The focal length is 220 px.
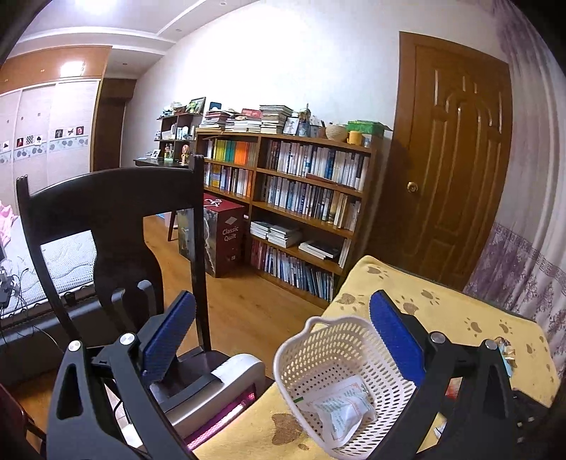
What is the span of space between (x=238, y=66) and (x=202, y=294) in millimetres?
2204

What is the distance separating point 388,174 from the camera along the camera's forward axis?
1.277 metres

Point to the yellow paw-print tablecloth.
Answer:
[460, 318]

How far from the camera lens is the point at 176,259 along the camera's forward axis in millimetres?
1763

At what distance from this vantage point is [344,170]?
1.275 meters

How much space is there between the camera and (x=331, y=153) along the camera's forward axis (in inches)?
50.95

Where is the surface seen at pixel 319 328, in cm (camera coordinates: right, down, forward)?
(4.6, 11.7, 24.2)

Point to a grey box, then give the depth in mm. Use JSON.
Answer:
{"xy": [219, 386], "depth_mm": 256}

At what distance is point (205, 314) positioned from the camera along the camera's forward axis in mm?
542

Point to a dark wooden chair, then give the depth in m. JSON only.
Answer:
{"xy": [106, 230], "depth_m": 0.304}

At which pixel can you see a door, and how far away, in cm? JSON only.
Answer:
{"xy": [456, 156], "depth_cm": 97.7}

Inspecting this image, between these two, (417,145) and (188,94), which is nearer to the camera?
(417,145)

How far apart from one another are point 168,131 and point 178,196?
2.666 meters

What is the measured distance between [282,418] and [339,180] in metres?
1.300

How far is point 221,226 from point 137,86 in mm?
4600

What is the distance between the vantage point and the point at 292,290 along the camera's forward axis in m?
1.630

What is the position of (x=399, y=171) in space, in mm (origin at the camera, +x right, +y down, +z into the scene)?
(771, -391, 1226)

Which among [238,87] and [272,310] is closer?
[272,310]

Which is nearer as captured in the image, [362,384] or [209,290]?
[362,384]

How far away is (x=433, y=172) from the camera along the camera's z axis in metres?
1.100

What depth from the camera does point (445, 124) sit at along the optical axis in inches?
37.82
